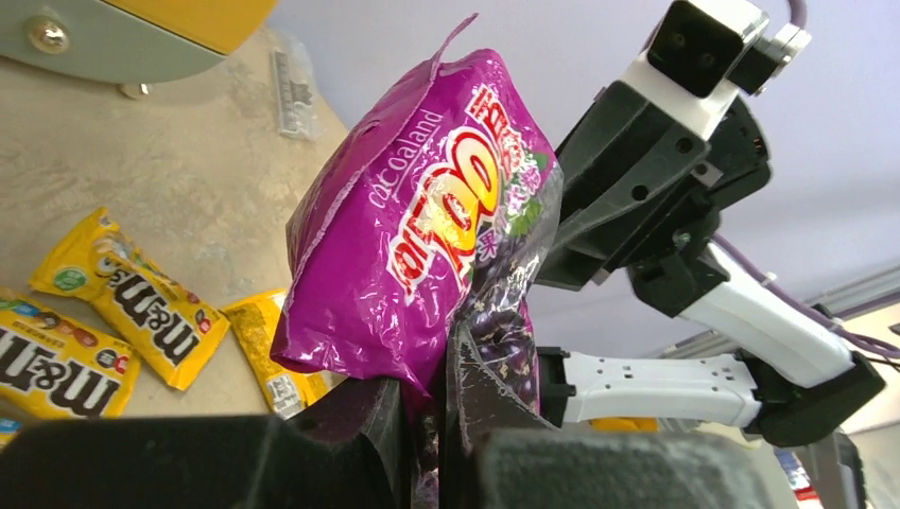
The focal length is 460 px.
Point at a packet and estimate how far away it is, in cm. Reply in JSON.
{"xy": [94, 269], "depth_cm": 27.6}
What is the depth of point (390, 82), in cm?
66.4
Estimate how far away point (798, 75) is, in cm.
55.5
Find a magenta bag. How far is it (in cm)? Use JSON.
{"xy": [422, 223], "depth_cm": 11.4}
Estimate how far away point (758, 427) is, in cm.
45.9
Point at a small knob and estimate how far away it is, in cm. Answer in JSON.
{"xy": [48, 36], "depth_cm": 29.5}
